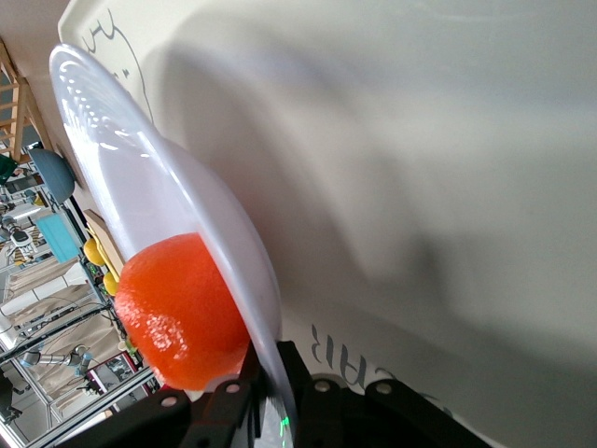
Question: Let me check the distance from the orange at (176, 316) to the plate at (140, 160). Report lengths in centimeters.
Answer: ~10.7 centimeters

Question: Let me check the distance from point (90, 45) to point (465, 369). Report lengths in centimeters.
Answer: ~31.3 centimeters

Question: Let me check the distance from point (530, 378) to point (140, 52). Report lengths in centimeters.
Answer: ~23.1 centimeters

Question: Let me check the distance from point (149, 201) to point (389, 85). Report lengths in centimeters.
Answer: ~17.9 centimeters

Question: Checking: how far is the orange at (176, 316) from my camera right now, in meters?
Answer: Looks like 0.138 meters.

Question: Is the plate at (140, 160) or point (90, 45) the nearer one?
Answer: Should be the plate at (140, 160).

